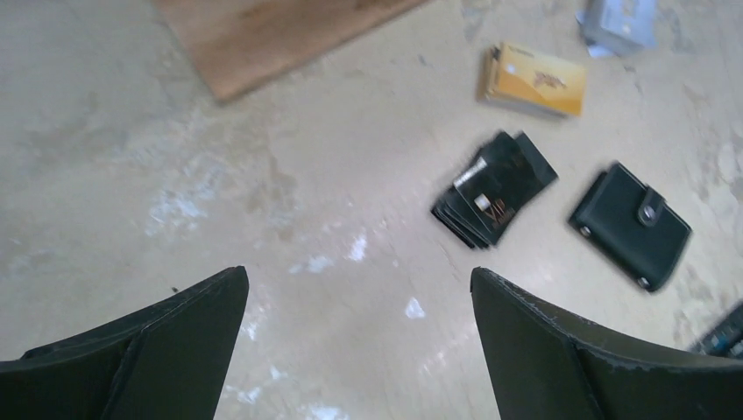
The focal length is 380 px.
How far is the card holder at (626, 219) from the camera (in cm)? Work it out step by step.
True size ≈ 10.8 cm
Edge pixels: (590, 188), (676, 263)
Apparent size = √((676 - 590)² + (263 - 188)²) = 114 px
Distance from the camera = focal length · true size / apparent size = 380 · 10.8 / 114 = 36.0 cm
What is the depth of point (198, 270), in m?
0.30
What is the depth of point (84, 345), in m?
0.07
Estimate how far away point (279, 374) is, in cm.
29.8
